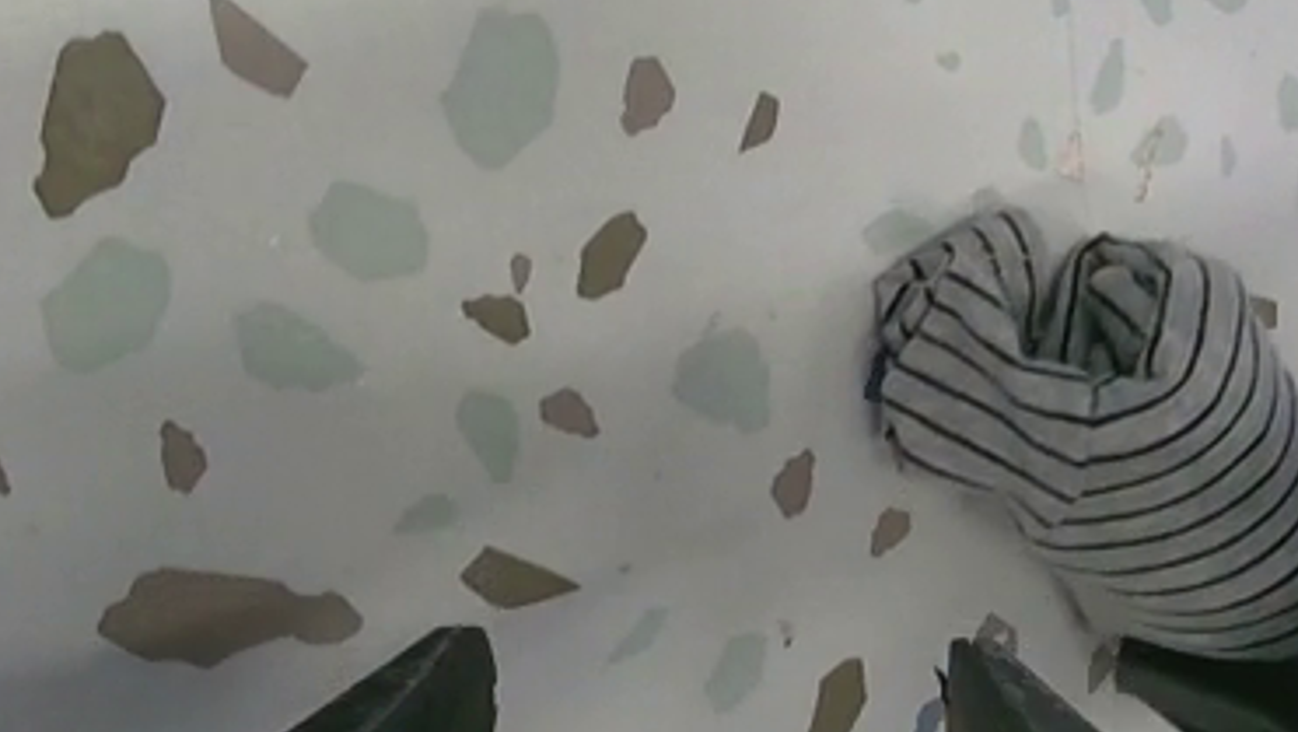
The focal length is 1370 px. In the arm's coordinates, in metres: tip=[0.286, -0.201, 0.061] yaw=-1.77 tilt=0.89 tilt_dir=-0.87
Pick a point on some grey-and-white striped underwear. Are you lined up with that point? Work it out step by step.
Grey-and-white striped underwear: pixel (1107, 390)
Going straight down, the gripper lands at: (499, 558)
Error right in the image ≈ 0.075 m
Error up in the image ≈ 0.021 m
Image right, in the arm's axes = (cos(yaw), sin(yaw)) = (cos(-1.77), sin(-1.77)) = (-0.198, -0.980)
Image up, in the arm's axes = (-sin(yaw), cos(yaw)) = (0.980, -0.198)
Move = error right × image right + error up × image up = 0.075 × (-0.198, -0.980) + 0.021 × (0.980, -0.198) = (0.006, -0.078) m
Goal = tip + move = (0.286, -0.201) + (0.006, -0.078) = (0.292, -0.279) m
Distance to move = √(0.006² + (-0.078)²) = 0.078 m
Lined up (within 0.02 m)? 0.078 ≥ 0.02, so no
